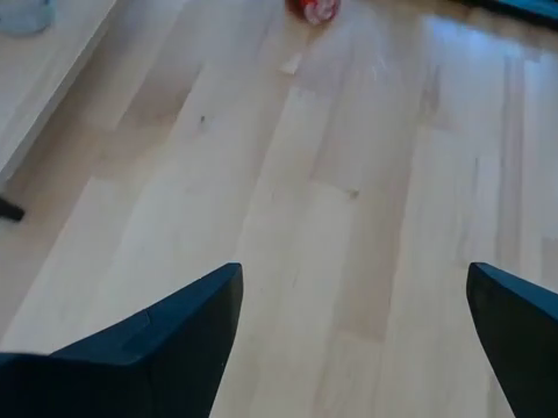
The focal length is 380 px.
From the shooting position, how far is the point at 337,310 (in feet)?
1.017

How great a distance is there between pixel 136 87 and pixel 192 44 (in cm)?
7.7

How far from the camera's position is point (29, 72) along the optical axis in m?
0.331

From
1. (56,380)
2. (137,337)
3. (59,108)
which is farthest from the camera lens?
(59,108)

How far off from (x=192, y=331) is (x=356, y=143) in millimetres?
324

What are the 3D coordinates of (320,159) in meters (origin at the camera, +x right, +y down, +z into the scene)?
(0.041, -0.048, 0.364)

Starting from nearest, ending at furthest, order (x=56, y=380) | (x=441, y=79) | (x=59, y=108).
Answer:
(x=56, y=380) < (x=59, y=108) < (x=441, y=79)

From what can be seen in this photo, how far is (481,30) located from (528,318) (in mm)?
488

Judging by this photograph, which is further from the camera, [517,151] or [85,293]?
[517,151]

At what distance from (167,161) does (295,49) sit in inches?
7.40

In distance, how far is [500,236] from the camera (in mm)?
342

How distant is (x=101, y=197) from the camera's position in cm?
34.0

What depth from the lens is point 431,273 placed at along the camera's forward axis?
325 millimetres

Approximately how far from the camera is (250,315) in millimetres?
307

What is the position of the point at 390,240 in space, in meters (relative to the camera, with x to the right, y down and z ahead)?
(0.102, 0.029, 0.335)

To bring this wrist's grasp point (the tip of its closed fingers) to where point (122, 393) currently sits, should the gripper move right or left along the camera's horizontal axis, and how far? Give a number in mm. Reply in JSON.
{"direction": "left", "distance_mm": 43}

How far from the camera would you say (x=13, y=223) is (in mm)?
328

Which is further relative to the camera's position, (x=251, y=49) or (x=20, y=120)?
(x=251, y=49)

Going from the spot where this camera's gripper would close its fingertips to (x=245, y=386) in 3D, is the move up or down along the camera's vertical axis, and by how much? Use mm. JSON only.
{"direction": "down", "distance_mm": 114}

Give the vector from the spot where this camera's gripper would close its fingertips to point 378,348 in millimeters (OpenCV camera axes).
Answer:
(60, 94, 192)

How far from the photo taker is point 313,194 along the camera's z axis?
34.9 cm

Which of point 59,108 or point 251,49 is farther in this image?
point 251,49

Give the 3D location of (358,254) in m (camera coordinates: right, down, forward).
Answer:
(0.071, 0.041, 0.329)

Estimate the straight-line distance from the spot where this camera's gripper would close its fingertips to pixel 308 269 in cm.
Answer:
21.7

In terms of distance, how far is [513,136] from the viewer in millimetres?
387

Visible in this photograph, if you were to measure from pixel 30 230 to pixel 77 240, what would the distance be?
38mm

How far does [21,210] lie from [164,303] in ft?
1.013
